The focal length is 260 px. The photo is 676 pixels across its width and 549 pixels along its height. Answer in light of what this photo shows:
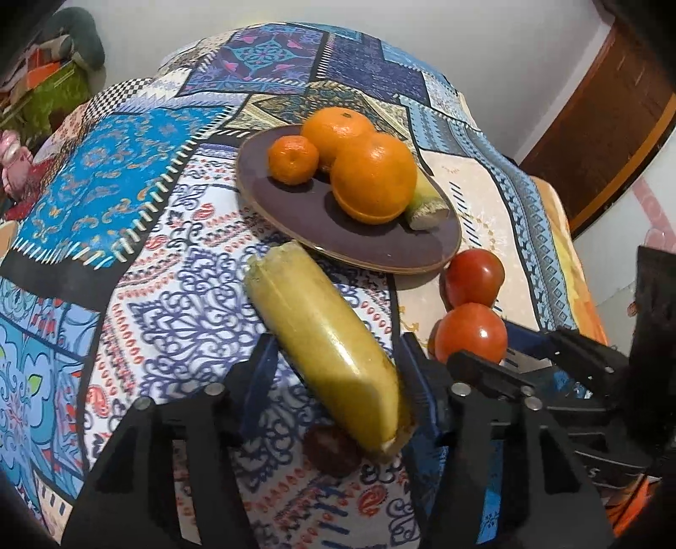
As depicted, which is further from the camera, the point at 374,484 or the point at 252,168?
the point at 252,168

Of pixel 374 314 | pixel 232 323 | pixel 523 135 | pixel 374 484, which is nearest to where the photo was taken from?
pixel 374 484

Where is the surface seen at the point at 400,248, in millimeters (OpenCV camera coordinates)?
(44, -17, 181)

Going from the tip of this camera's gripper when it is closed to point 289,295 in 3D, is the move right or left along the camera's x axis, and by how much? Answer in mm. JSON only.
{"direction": "left", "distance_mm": 22}

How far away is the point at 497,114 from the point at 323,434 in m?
2.11

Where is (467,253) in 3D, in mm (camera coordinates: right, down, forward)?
(91, -13, 169)

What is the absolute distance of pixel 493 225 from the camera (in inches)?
9.64

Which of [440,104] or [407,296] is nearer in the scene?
[407,296]

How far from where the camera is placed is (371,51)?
40.8 cm

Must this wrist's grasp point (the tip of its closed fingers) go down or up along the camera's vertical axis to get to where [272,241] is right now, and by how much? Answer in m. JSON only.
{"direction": "up", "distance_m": 0.054}

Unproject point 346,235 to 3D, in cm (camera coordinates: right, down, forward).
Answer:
(0.5, -2.4, 17.3)

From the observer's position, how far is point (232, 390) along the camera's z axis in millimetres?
76

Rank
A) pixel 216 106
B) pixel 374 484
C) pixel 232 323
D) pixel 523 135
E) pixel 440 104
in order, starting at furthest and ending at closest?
pixel 523 135 > pixel 440 104 > pixel 216 106 > pixel 232 323 > pixel 374 484

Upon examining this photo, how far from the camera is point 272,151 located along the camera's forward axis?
16.5 centimetres

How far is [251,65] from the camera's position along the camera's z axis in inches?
12.15

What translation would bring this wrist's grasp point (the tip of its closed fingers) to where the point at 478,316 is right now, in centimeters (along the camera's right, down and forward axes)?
(8.1, -0.9, 0.4)

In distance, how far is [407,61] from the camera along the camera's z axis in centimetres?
42.6

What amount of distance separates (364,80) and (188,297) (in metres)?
0.43

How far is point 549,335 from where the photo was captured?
131 mm

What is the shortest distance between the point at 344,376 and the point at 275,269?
0.06 metres

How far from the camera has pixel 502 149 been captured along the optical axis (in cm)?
169.6

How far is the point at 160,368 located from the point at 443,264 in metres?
0.18

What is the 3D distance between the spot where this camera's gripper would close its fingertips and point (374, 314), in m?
0.03

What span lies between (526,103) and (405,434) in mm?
2221

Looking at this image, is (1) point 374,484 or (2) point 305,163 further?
(2) point 305,163

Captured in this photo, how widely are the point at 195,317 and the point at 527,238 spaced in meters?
0.33

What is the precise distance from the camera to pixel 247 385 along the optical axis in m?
0.08
